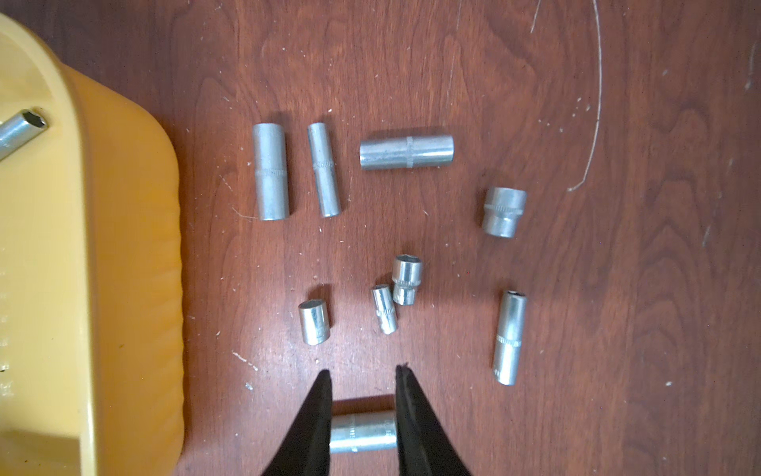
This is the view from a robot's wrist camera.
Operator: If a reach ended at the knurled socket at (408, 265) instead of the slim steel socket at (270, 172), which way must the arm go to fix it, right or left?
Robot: left
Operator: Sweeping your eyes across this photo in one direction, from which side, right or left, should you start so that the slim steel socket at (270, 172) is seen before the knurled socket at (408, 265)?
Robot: left
